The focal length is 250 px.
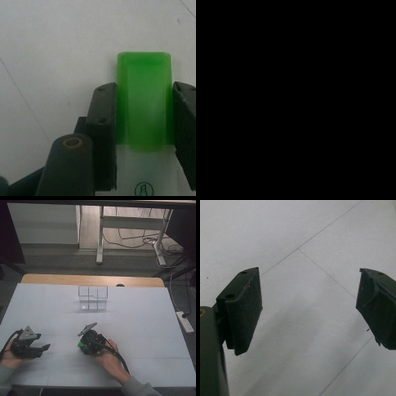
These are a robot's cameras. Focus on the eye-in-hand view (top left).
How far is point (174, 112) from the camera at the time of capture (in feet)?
0.28

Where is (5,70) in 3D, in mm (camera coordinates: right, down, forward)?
(-44, -13, 123)

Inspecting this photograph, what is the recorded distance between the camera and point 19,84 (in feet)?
0.40

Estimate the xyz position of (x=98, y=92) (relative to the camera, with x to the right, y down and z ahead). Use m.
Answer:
(0.000, -0.002, 0.090)

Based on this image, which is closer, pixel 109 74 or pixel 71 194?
pixel 71 194

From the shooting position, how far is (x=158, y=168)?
0.09 m

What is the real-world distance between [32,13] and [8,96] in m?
0.04

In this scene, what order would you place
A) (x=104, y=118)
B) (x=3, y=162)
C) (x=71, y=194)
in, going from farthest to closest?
(x=3, y=162), (x=104, y=118), (x=71, y=194)

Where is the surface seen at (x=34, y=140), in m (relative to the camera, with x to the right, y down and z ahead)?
(-0.028, 0.019, 0.115)

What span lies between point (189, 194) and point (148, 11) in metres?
0.09

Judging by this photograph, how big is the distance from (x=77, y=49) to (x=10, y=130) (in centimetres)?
4.9

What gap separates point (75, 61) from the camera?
0.12 m

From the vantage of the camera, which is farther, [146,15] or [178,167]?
[146,15]

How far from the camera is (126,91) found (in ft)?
0.29

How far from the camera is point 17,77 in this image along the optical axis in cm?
12.2

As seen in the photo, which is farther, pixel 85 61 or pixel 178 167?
pixel 85 61

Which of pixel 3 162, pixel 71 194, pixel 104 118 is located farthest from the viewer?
pixel 3 162

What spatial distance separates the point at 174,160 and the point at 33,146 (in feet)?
0.20

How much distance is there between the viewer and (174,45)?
117 mm

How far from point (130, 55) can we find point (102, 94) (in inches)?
0.73

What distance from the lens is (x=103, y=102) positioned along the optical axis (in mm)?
82

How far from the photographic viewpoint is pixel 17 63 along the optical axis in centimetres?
12.3

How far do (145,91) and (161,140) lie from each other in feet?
0.06
